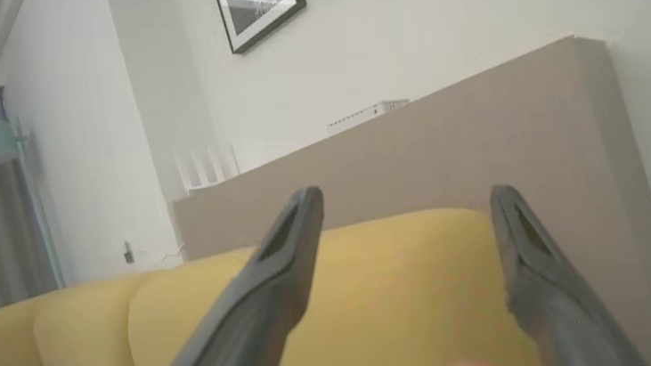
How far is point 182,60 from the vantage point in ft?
6.251

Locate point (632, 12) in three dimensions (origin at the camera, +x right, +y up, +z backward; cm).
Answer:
(60.7, 34.2, -75.7)

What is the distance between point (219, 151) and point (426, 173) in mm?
1177

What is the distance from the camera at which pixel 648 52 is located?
74.8cm

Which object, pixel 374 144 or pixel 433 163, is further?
pixel 374 144

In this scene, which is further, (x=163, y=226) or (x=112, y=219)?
(x=112, y=219)

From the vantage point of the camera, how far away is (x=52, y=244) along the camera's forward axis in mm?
3029

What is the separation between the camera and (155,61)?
1.831 metres

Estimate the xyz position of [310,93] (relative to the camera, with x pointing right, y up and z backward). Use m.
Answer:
(-0.047, 0.302, -1.479)

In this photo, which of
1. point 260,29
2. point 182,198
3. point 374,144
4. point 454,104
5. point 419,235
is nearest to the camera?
point 419,235

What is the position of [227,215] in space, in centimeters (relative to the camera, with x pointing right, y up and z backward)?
(-30.8, -10.2, -149.0)

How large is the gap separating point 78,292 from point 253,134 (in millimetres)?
919

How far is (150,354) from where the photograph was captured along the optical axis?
1285 mm

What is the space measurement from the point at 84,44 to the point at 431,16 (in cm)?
160.6

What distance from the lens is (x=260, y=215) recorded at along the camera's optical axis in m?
1.357

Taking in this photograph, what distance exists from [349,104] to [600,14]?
75.3 cm

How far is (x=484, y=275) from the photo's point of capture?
64.1cm

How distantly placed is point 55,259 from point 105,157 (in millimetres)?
1335

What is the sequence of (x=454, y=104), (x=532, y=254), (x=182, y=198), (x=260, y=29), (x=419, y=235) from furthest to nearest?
(x=182, y=198) → (x=260, y=29) → (x=454, y=104) → (x=419, y=235) → (x=532, y=254)

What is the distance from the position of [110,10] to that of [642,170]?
1.859m

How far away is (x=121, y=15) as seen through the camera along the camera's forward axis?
70.44 inches

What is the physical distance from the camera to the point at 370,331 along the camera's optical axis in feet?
2.075
